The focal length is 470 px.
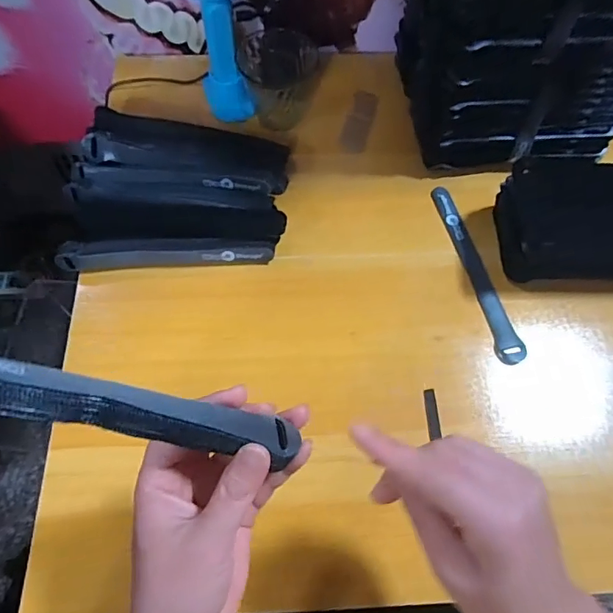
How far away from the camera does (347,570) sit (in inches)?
14.17

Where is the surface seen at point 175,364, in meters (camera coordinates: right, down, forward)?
(-0.122, 0.055, 0.441)

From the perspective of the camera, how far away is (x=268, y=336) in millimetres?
446

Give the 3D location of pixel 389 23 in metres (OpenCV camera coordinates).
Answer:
(0.111, -0.380, 0.636)

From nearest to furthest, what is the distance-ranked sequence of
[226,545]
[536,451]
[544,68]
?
[226,545], [536,451], [544,68]

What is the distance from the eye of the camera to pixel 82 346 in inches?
16.84

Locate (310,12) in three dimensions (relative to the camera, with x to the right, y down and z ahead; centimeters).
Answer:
(0.5, -39.1, 62.8)

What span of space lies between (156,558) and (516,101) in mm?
498

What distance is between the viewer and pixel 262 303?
453 mm

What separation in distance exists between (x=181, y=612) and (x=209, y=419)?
88mm

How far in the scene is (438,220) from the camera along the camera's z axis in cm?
50.0

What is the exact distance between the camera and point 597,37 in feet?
1.47

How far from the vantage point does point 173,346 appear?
0.45 m

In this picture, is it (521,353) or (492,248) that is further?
(492,248)

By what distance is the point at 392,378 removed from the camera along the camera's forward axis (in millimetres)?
424

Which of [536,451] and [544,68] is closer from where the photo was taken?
[536,451]

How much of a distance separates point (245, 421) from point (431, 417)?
0.22 metres

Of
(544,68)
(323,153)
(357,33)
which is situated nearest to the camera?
(544,68)

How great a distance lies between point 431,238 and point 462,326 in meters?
0.10

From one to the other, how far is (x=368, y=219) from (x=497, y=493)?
334 millimetres

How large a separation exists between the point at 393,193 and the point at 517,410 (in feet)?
0.84

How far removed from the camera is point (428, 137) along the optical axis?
1.714 ft
